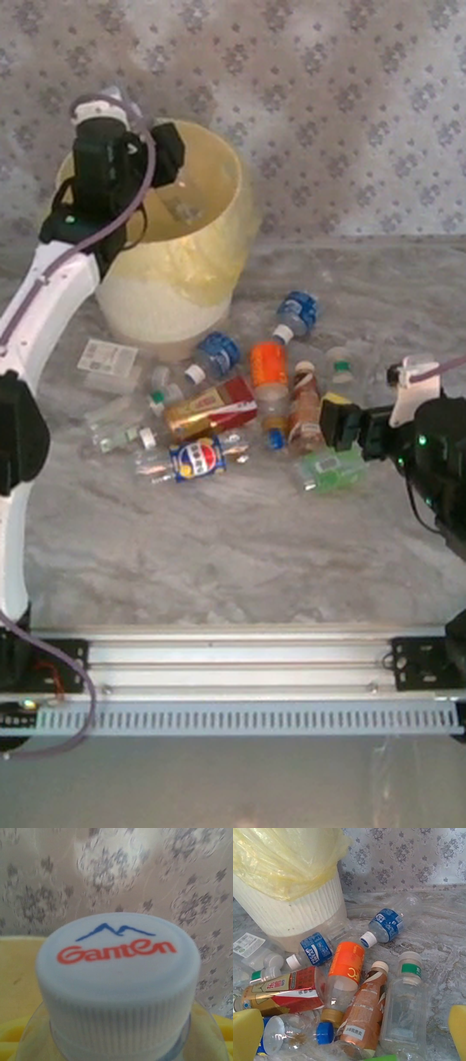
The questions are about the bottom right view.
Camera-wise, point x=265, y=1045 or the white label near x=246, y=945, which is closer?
point x=265, y=1045
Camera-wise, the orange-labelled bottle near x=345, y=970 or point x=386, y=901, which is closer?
the orange-labelled bottle near x=345, y=970
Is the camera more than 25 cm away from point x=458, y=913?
yes
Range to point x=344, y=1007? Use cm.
roughly 30.7 cm
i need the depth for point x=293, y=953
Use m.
roughly 0.468 m
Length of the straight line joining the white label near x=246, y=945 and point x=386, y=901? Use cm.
roughly 38.1 cm
